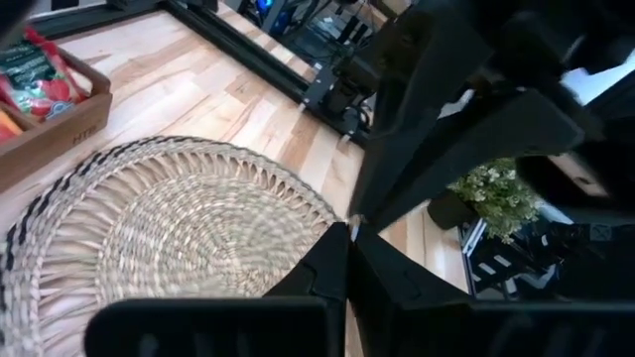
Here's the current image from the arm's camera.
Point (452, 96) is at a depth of 11.6 cm.
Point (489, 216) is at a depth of 54.8 cm.
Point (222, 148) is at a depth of 44.1 cm.
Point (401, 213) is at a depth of 12.6 cm.
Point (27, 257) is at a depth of 25.0 cm.
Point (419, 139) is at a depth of 12.1 cm.
